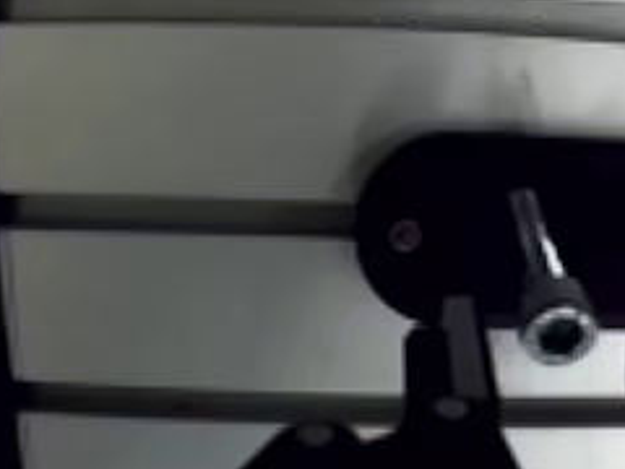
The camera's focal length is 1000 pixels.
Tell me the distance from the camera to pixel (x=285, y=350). The z-distance from the camera to pixel (x=285, y=350) is 24.7 centimetres.
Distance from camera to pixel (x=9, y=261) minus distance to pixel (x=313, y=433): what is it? How much farther pixel (x=9, y=261) is than pixel (x=313, y=433) from the camera: 11.1 centimetres.
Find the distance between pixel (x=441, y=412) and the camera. Pixel (x=441, y=412) sits 13.5 centimetres from the camera.
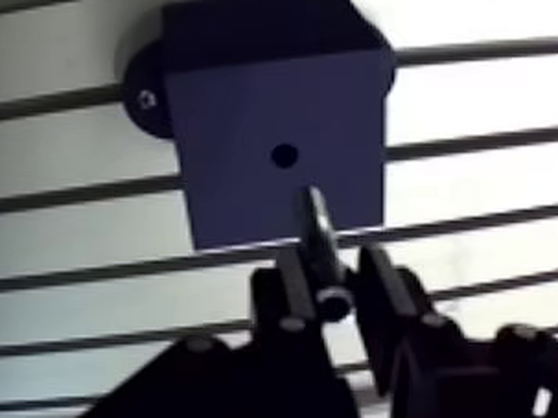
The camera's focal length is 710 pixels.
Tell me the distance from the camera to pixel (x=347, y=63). The z-distance from the camera to pixel (x=347, y=63) is 23.2 centimetres.
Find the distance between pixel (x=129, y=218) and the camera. Pixel (x=129, y=218) sits 34.0 centimetres from the camera.
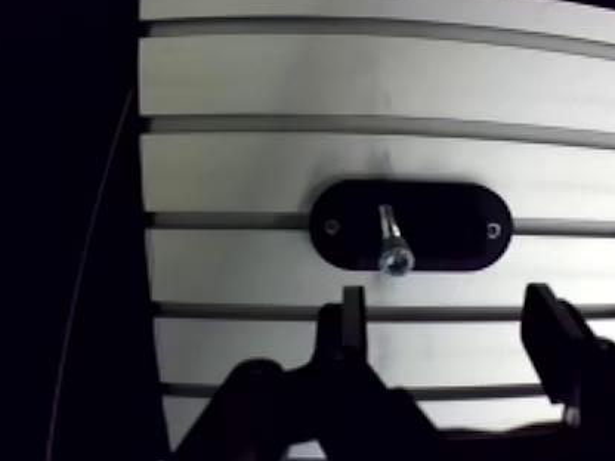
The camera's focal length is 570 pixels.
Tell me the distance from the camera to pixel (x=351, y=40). The z-distance from the camera to pixel (x=351, y=40) is 27.0 centimetres.
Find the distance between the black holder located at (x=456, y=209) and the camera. The black holder located at (x=456, y=209) sits 27.7 centimetres from the camera.
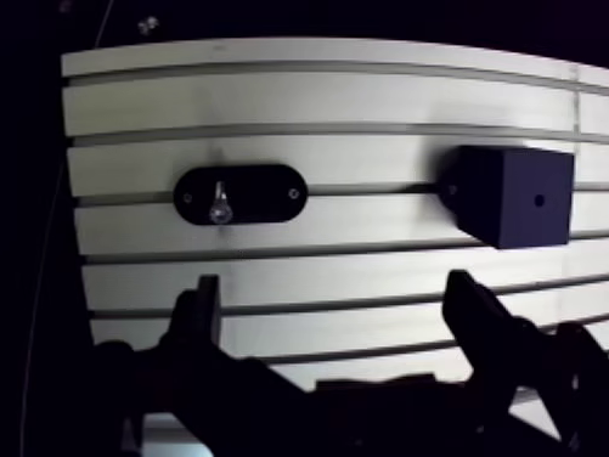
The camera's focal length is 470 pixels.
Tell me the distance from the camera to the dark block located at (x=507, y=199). The z-distance from the camera to the dark block located at (x=507, y=199) is 32.7 centimetres.
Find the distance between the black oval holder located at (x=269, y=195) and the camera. The black oval holder located at (x=269, y=195) sits 35.8 centimetres from the camera.
